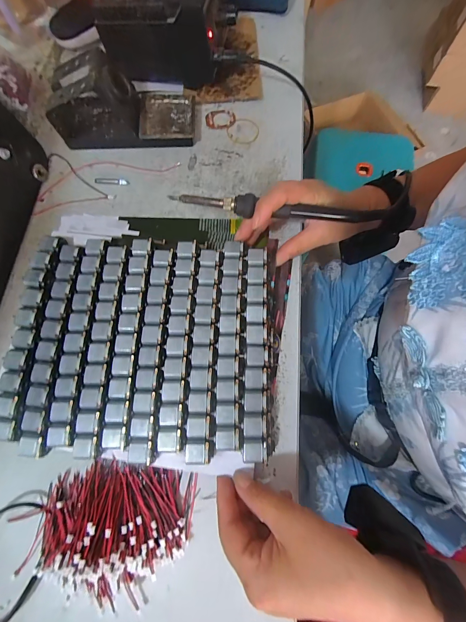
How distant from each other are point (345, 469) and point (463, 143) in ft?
5.240

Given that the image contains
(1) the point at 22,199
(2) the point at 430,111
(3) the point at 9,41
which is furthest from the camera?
(2) the point at 430,111

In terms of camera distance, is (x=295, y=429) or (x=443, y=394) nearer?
(x=443, y=394)

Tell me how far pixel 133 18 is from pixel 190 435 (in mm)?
459

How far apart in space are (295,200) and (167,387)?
20.5 centimetres

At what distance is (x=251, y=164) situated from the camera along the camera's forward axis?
1.195 ft

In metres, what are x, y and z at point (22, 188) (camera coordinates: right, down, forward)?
(-0.242, -0.141, 0.330)

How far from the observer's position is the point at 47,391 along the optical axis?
251 mm

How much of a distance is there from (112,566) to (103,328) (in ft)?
0.615

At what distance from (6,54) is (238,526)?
1.927ft

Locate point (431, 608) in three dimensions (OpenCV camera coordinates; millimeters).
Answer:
(124, 186, 180)

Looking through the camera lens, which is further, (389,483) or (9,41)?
(9,41)

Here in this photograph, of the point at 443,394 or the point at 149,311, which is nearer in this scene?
the point at 443,394

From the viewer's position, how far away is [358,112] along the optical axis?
4.244 ft

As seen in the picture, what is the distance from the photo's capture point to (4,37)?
425 mm

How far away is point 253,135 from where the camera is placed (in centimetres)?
37.6

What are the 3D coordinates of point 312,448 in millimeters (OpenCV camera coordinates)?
(106, 183, 384)

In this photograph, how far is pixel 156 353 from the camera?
0.260 m

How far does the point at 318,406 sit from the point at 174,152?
0.401m

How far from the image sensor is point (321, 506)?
1.251 ft

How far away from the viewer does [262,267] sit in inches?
11.19

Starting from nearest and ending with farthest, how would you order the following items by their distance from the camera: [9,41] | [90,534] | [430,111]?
[90,534] → [9,41] → [430,111]

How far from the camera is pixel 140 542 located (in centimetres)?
22.8
